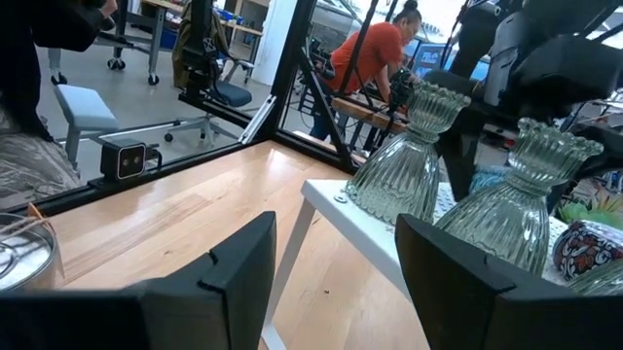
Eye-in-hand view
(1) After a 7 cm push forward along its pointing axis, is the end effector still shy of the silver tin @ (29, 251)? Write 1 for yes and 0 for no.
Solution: 0
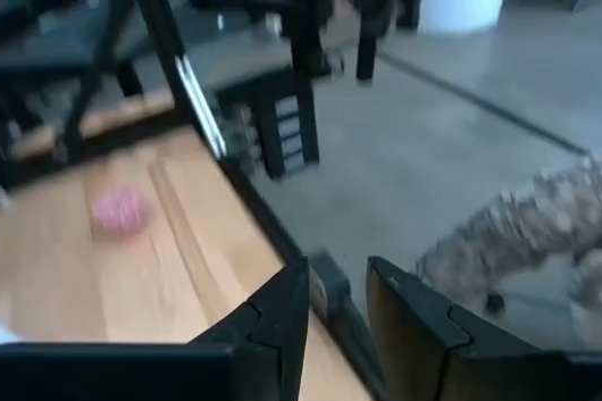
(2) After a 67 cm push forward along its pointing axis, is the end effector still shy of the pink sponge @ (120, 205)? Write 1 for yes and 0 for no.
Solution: 0
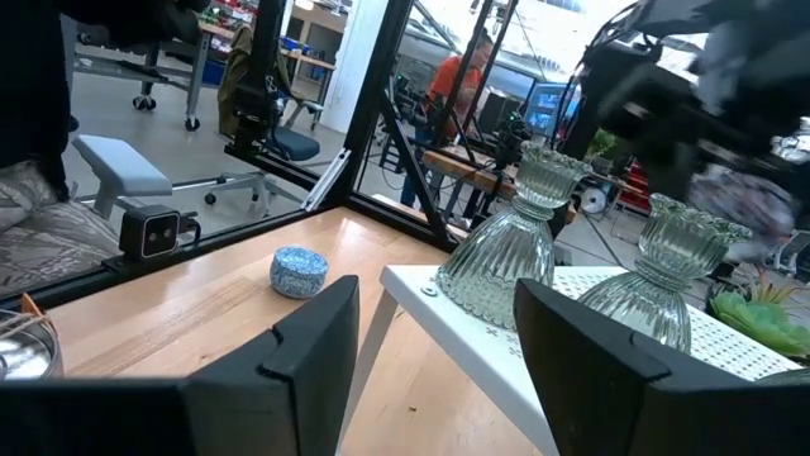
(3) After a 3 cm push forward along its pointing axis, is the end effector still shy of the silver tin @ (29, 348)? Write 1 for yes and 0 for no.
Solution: 1
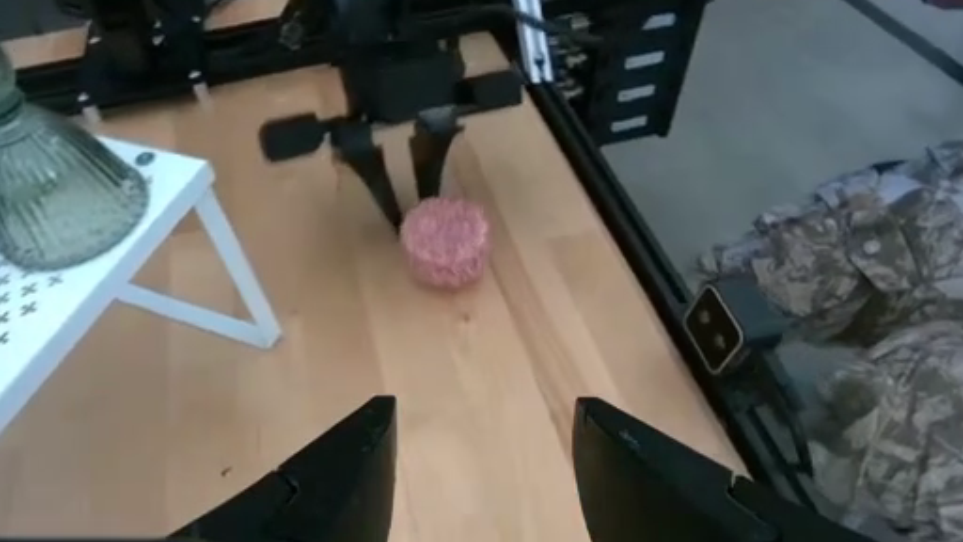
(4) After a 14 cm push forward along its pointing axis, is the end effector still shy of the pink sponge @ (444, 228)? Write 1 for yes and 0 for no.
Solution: 1
